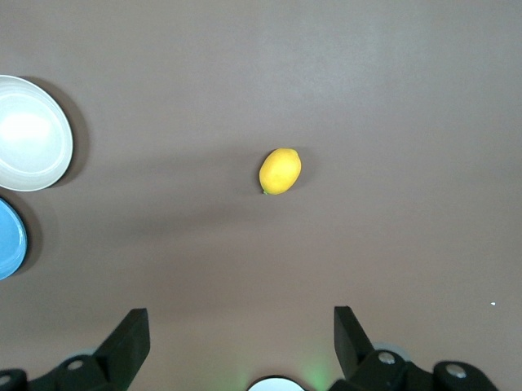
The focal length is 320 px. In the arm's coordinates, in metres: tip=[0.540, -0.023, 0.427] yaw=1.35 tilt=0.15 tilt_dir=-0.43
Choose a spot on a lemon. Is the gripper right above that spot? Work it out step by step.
Lemon: at (280, 171)
Spot straight below the gripper: (261, 172)
Gap right in the picture ≈ 0.032 m
Gap up in the picture ≈ 0.005 m
Picture right, in the arm's axes = (cos(yaw), sin(yaw)) = (cos(1.35), sin(1.35)) = (0.219, 0.976)
Picture up, in the arm's axes = (-sin(yaw), cos(yaw)) = (-0.976, 0.219)
Move = gap right × picture right + gap up × picture up = 0.032 × (0.219, 0.976) + 0.005 × (-0.976, 0.219) = (0.002, 0.032) m
Goal = tip + move = (0.540, -0.023) + (0.002, 0.032) = (0.542, 0.009) m
Length of the move = √(0.002² + 0.032²) = 0.032 m
Lined up (within 0.02 m)? 0.032 ≥ 0.02, so no
